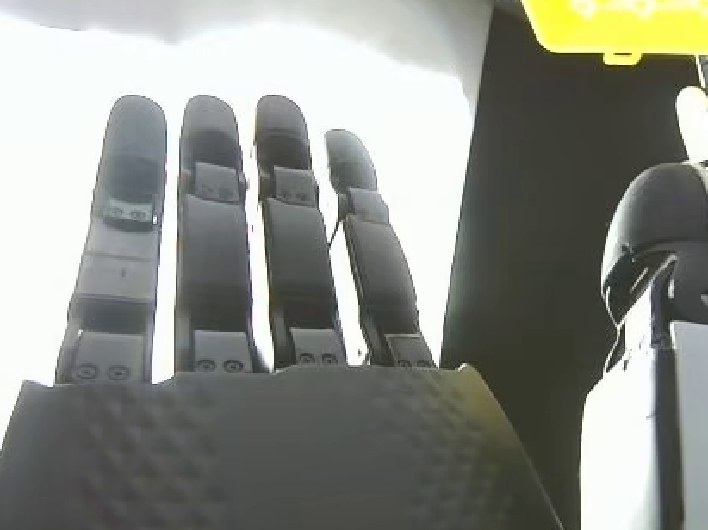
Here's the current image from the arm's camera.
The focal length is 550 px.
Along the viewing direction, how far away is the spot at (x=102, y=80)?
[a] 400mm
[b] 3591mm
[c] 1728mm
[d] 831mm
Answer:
a
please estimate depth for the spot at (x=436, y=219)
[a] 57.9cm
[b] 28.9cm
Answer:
a
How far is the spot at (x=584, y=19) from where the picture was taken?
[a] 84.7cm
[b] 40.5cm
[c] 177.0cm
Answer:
b
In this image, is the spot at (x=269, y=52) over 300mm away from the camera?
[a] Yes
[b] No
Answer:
a
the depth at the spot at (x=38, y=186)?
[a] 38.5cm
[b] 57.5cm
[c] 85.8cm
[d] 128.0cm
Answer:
a
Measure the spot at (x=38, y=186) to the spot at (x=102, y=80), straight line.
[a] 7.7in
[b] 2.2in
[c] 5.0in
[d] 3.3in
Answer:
d
